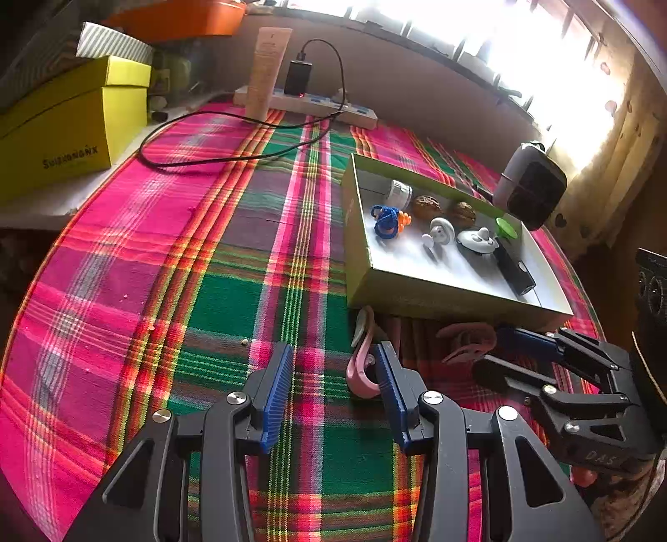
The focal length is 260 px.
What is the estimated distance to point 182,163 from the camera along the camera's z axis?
0.19 metres

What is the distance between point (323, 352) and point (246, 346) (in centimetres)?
4.0

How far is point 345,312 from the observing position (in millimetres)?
152

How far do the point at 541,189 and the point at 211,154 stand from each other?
1.476 feet

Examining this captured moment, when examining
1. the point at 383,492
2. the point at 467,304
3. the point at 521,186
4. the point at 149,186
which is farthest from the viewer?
the point at 521,186

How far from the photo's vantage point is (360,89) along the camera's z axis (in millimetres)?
453

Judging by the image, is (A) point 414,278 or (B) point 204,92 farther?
(B) point 204,92

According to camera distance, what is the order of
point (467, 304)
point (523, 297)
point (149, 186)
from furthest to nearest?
point (523, 297) → point (149, 186) → point (467, 304)

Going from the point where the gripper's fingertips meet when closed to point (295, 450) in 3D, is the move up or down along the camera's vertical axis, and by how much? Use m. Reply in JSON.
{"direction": "down", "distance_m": 0.042}

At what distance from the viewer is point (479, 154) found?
56.6 centimetres

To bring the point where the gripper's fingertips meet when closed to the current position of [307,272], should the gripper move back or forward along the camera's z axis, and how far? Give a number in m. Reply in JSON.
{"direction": "forward", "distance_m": 0.032}

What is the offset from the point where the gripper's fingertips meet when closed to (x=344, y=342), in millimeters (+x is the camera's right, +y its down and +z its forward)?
(7, -2, 10)

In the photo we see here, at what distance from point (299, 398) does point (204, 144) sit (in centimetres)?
27.0

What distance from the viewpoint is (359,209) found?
0.16 m

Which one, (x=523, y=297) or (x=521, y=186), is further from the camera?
(x=521, y=186)

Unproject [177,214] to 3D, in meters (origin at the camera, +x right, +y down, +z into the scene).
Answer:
(-0.117, -0.052, 0.162)

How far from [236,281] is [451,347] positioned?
0.14m

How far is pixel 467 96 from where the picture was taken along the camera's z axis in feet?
1.47

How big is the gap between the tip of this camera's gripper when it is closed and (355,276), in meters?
0.04

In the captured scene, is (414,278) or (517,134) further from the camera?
(517,134)

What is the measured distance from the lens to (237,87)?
0.41 m

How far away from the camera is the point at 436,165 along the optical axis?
0.38 m

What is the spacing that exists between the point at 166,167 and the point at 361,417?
262 millimetres

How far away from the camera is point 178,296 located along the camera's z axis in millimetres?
127

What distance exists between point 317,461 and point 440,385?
8.5cm

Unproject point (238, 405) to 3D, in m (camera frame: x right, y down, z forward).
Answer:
(-0.031, 0.040, 0.073)

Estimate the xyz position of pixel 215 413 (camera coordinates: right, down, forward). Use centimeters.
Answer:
(-3.7, 4.1, 6.8)
